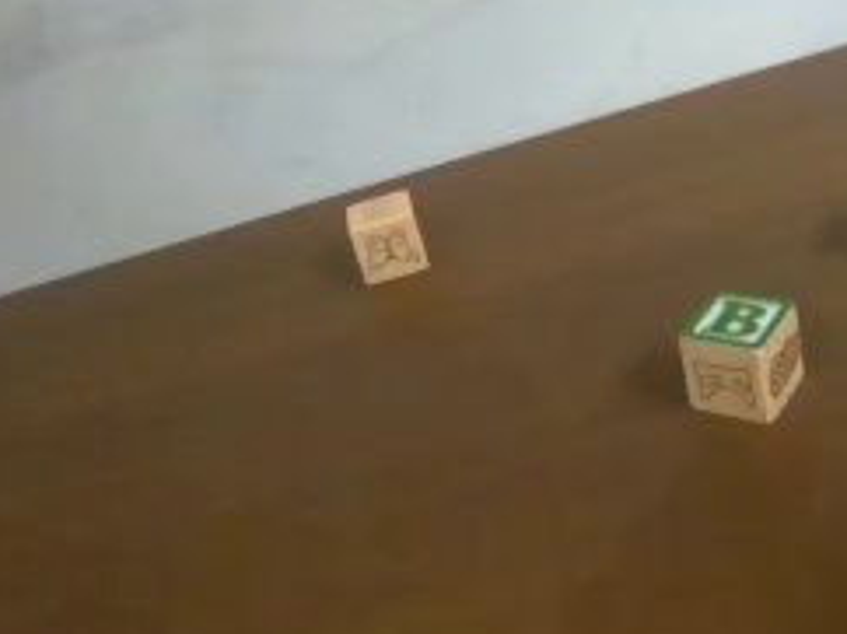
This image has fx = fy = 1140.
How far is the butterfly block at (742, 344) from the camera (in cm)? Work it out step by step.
Physical span ≈ 4.0 cm
Edges: (742, 295), (742, 415)
Apparent span = 415 − 295 = 120 px
Depth = focal length × physical span / apparent span = 1140 × 4.0 / 120 = 38.0 cm
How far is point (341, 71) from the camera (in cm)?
60.1
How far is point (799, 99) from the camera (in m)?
0.582
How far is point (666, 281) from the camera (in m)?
0.471
